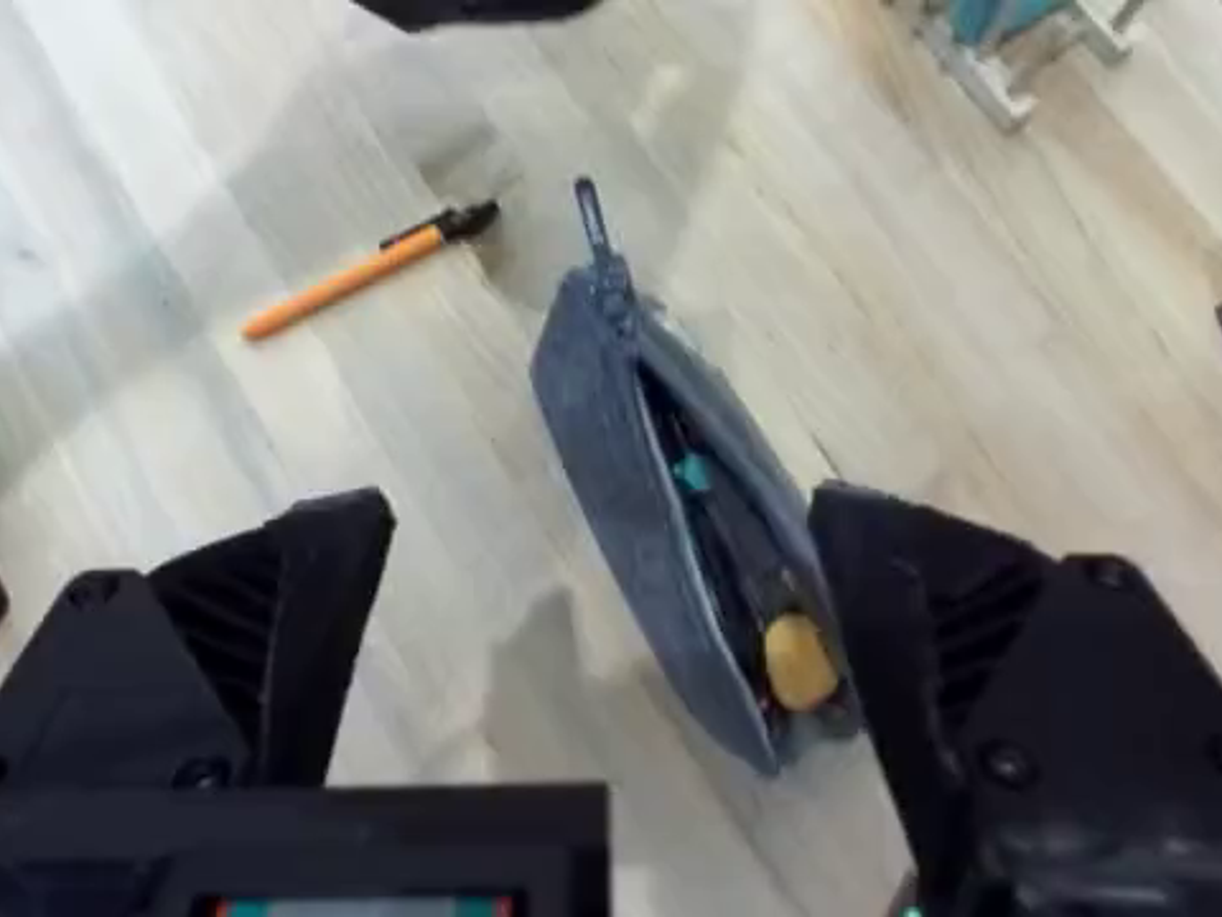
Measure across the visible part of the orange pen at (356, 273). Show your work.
Physical size ≈ 14.3 cm
Edge pixels: (246, 327), (498, 204)
Apparent size = √((498 − 246)² + (327 − 204)²) = 280 px
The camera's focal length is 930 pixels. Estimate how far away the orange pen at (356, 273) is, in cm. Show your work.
Depth = focal length × physical size ÷ apparent size = 930 × 14.3 ÷ 280 = 47.5 cm
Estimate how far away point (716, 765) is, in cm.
43.3
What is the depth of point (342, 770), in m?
0.442
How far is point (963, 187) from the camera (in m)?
0.477
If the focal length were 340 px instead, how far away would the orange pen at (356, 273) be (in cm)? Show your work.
Depth = focal length × physical size ÷ apparent size = 340 × 14.3 ÷ 280 = 17.4 cm
